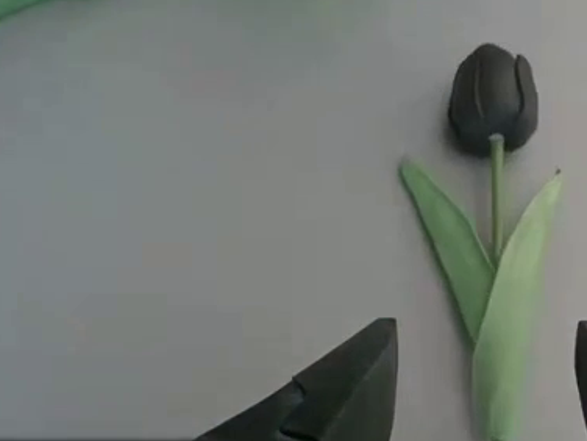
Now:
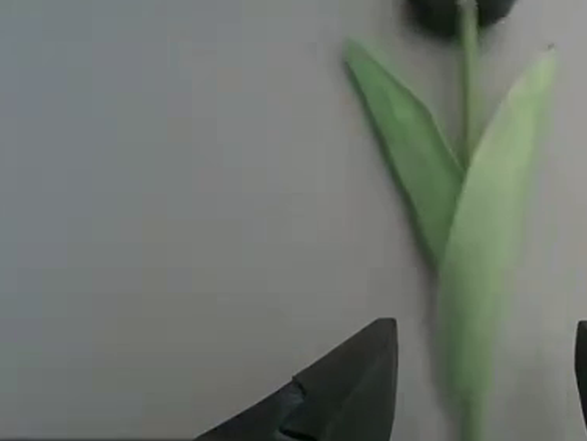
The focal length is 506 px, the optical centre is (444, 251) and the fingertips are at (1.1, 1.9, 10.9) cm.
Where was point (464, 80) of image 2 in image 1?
[494, 196]
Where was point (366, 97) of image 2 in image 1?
[417, 204]
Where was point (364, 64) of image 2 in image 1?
[417, 180]
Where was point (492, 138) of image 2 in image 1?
[515, 243]
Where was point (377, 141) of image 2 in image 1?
[425, 237]
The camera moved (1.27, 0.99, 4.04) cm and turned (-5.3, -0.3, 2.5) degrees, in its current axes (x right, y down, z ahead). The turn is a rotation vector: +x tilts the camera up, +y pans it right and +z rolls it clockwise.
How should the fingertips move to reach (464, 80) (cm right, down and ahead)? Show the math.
Match in image 1: (494, 196)
Lens distortion: small
With the camera's turn undone = (494, 196) rotated by (5.3, 0.3, -2.5) degrees = (494, 146)
Parallax in y = 146 - 80 = 66 px
Pixels from centre = 146 - 251 = -105 px
Depth = (focal length * move down - pixels from centre * move ahead) / parallax = (506 * 0.99 - (-105) * 4.04) / 66 = (500.94 - (-424.2)) / 66 = 925.14 / 66 = 14.0 cm
Right of the camera = (x - centre x) * depth / focal length = (464 - 444) * 14.0 / 506 = 0.6 cm
Down from the camera = (y - centre y) * depth / focal length = (80 - 251) * 14.0 / 506 = -4.7 cm
Offset = (right, down, depth) - fingertips = (0.6, -4.7, 14.0) - (1.1, 1.9, 10.9) = (-0.5, -6.6, 3.1) cm
If I closed now, would that point be between the fingertips? no
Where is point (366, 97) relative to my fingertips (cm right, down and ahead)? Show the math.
Match in image 1: (417, 204)
Lens distortion: small
With the camera's turn undone = (417, 204) rotated by (5.3, 0.3, -2.5) degrees = (416, 157)
Parallax in y = 157 - 97 = 60 px
Pixels from centre = 157 - 251 = -94 px
Depth = (focal length * move down - pixels from centre * move ahead) / parallax = (506 * 0.99 - (-94) * 4.04) / 60 = (500.94 - (-379.76)) / 60 = 880.7 / 60 = 14.7 cm
Right of the camera = (x - centre x) * depth / focal length = (366 - 444) * 14.7 / 506 = -2.3 cm
Down from the camera = (y - centre y) * depth / focal length = (97 - 251) * 14.7 / 506 = -4.5 cm
Offset = (right, down, depth) - fingertips = (-2.3, -4.5, 14.7) - (1.1, 1.9, 10.9) = (-3.4, -6.4, 3.8) cm
If I closed now, would that point be between the fingertips? no
